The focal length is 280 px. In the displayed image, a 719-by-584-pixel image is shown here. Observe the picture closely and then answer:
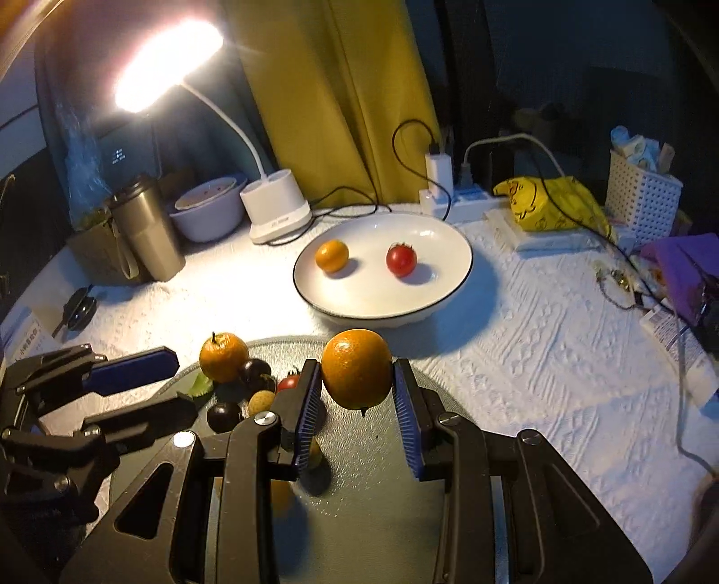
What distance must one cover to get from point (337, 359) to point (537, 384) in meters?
0.153

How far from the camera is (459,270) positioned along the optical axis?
0.796 ft

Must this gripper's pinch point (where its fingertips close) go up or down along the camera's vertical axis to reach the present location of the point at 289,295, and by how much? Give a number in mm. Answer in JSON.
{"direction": "up", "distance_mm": 34}

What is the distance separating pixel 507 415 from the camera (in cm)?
15.4

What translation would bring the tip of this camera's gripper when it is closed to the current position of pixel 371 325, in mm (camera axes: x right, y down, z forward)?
(11, -11, 91)

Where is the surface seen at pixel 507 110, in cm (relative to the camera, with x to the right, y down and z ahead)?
(27.0, -32.9, 36.2)

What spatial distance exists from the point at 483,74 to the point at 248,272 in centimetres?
45.1

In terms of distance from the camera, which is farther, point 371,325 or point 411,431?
point 371,325

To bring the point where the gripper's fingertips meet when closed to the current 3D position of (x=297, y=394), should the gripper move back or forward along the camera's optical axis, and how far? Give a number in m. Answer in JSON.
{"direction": "back", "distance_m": 0.036}

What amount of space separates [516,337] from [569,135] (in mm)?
487

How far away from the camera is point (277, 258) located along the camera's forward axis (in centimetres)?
35.8

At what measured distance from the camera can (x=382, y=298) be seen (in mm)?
256

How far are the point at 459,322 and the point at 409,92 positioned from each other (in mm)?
287

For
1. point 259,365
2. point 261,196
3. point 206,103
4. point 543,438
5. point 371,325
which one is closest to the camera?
point 543,438

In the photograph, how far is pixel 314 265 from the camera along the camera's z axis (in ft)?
0.983

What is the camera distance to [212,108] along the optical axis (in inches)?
10.69

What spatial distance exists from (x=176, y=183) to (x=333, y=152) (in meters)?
0.323

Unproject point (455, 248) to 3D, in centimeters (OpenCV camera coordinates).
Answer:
(10.1, -4.6, 26.8)

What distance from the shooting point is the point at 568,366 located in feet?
0.538

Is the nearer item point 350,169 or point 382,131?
point 382,131

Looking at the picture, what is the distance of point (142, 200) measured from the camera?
28.3 centimetres

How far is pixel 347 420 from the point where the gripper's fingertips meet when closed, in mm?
68

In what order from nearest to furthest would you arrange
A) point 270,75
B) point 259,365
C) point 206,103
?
point 259,365 → point 206,103 → point 270,75

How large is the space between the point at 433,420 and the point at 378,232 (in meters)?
0.274

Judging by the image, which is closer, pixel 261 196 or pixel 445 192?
pixel 445 192

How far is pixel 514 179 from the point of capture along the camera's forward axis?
277 mm

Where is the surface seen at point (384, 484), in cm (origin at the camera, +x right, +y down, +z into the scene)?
(1.7, 11.4, 13.7)
